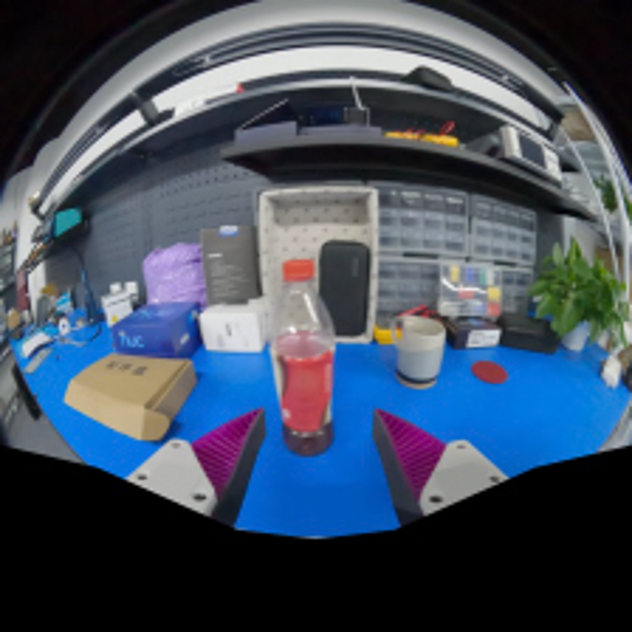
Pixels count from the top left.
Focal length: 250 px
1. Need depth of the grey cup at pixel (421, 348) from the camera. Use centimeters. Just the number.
36.6
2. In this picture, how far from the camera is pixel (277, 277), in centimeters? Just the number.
60.0
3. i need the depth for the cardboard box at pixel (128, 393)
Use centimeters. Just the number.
26.7
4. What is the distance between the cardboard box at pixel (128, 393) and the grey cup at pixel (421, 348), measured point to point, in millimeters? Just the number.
460
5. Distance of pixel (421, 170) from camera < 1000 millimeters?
Yes
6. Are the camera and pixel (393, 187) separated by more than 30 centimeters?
Yes
